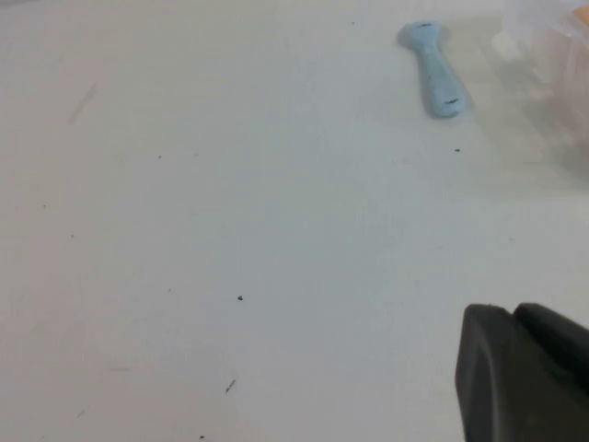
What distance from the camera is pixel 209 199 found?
14.73 inches

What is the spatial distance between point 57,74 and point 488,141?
419 mm

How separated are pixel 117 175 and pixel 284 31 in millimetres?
238

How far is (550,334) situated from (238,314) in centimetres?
21.4

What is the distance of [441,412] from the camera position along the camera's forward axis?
239 mm

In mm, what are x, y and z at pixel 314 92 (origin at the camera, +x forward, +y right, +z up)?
(454, 14, 109)

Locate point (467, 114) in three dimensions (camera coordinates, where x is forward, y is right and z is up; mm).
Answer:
(396, 120, 79)

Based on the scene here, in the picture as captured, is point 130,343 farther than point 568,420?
Yes

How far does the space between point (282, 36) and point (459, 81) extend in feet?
0.632

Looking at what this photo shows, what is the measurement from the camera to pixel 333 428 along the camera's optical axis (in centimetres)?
24.1

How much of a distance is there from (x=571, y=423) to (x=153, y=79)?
0.503 meters

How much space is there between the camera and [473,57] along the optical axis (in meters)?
0.453

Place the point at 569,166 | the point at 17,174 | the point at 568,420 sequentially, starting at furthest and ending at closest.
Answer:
the point at 17,174 > the point at 569,166 > the point at 568,420

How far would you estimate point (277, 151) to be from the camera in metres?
0.402

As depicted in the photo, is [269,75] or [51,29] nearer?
[269,75]

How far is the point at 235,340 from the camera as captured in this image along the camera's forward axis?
0.936ft

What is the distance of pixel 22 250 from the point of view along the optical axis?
0.368 metres

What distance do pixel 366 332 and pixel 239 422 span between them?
0.240ft

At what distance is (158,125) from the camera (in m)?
0.454

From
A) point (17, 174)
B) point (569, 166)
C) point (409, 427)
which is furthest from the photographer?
point (17, 174)

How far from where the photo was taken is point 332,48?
508mm

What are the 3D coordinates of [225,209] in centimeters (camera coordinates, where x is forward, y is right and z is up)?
(36.4, -4.7, 1.1)

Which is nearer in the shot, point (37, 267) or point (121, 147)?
point (37, 267)
